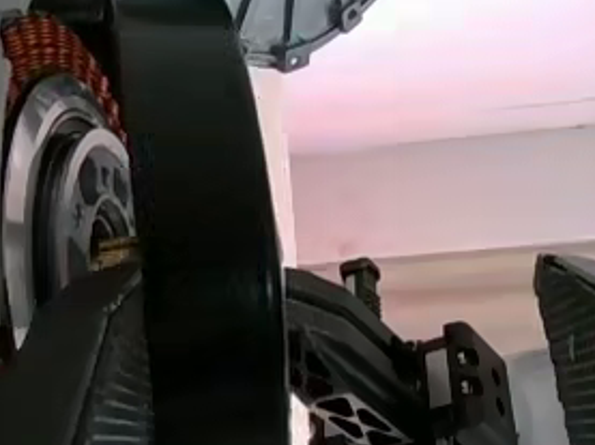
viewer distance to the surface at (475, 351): 9.8 inches
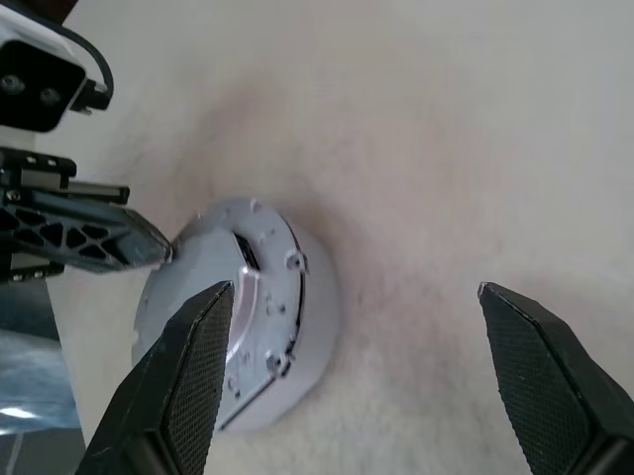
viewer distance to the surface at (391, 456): 5.0 inches
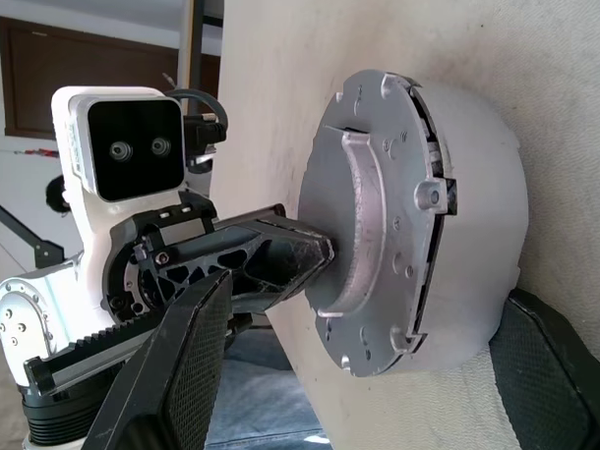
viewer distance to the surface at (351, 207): 3.9 inches
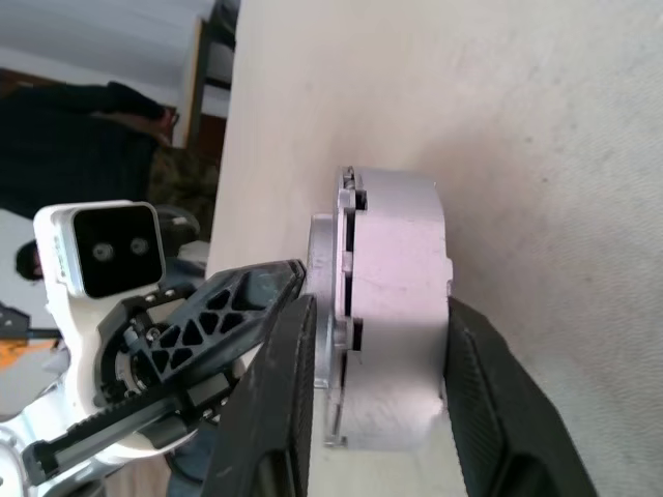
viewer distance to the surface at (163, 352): 5.7 inches
